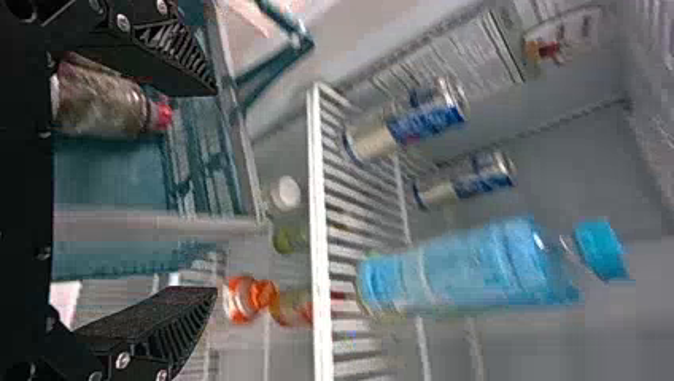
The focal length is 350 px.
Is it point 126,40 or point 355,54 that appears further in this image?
point 355,54

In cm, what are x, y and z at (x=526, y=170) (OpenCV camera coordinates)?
(29.0, -2.9, 54.0)

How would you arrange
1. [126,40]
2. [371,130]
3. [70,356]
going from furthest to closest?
[371,130], [126,40], [70,356]

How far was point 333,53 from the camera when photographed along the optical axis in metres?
0.374

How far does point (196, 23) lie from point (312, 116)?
0.142m

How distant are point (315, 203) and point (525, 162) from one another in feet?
1.272

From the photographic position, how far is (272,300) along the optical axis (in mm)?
434

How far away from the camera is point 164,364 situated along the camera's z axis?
0.126 meters

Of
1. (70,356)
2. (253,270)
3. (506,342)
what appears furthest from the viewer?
(253,270)

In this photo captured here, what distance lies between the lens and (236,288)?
1.418ft

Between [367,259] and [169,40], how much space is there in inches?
9.99

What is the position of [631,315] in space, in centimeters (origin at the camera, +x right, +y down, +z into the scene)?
(35.6, 15.5, 42.1)

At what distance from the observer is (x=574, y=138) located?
510 millimetres

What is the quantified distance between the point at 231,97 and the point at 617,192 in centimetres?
50.4

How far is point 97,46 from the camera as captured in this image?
118mm

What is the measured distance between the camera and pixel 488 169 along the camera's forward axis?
42.1cm

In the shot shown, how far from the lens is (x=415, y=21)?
342 mm

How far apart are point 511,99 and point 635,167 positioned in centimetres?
19.0

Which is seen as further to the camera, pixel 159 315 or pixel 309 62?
pixel 309 62

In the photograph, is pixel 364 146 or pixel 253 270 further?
pixel 253 270

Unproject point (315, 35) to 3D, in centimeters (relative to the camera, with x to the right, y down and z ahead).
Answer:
(-2.8, -15.8, 35.5)

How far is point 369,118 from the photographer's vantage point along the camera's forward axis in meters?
0.358
